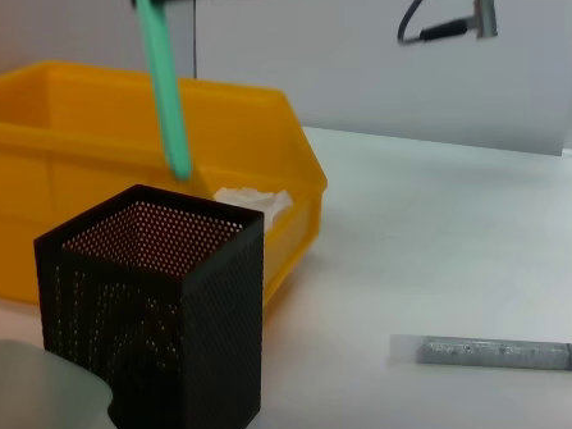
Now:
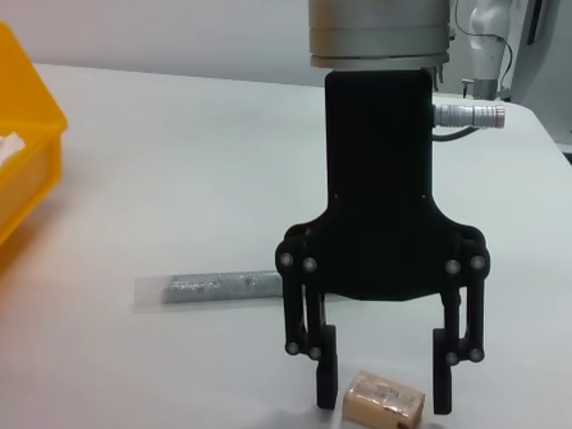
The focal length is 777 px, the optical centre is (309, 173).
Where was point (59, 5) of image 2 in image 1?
[303, 72]
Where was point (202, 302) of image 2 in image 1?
[455, 366]
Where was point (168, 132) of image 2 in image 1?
[404, 194]
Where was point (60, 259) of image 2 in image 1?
[318, 309]
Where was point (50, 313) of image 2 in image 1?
[315, 360]
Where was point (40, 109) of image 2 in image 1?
[305, 169]
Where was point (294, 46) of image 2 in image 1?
[526, 114]
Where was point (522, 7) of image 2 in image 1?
out of view
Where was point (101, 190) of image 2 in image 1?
[348, 246]
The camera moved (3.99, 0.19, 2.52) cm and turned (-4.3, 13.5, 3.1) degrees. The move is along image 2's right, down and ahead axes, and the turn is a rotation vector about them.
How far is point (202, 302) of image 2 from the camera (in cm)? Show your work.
In image 1: (455, 366)
Lens distortion: small
Corrected for the turn = (455, 366) rotated by (4.3, -13.5, -3.1) degrees = (278, 299)
Disparity in x = 278 - 202 = 76 px
Pixels from centre = 278 - 309 = -31 px
Depth = (focal length * move right - pixels from centre * move ahead) / disparity = (777 * 3.99 - (-31) * 2.52) / 76 = (3100.23 - (-78.12)) / 76 = 3178.35 / 76 = 41.8 cm
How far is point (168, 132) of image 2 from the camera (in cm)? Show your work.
In image 1: (404, 194)
Lens distortion: small
Corrected for the turn = (404, 194) rotated by (4.3, -13.5, -3.1) degrees = (219, 135)
Disparity in x = 219 - 168 = 51 px
Pixels from centre = 219 - 309 = -90 px
Depth = (focal length * move right - pixels from centre * move ahead) / disparity = (777 * 3.99 - (-90) * 2.52) / 51 = (3100.23 - (-226.8)) / 51 = 3327.03 / 51 = 65.2 cm
